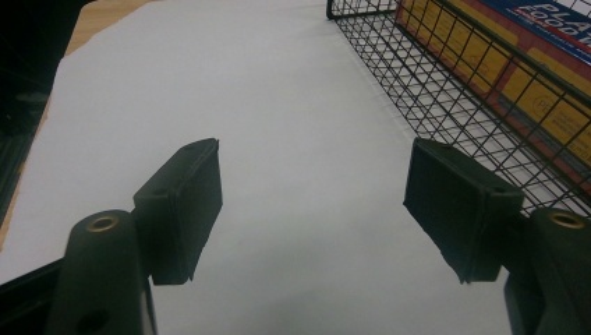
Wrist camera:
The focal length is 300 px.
The depth of point (455,300) is 0.133 m.
The scene depth at point (551,285) is 0.054 m.
Ranking point (27,162) and point (336,282) by depth, the farther comes out as point (27,162).
